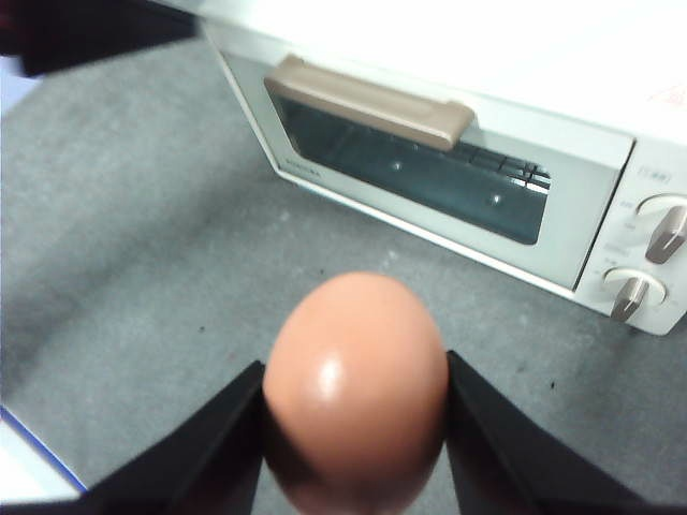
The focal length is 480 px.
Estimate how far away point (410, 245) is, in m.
0.453
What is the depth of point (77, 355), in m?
0.461
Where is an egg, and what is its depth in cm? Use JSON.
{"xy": [356, 380], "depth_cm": 9.6}
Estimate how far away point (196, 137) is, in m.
0.594
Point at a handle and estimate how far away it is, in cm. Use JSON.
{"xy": [427, 122], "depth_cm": 26.7}
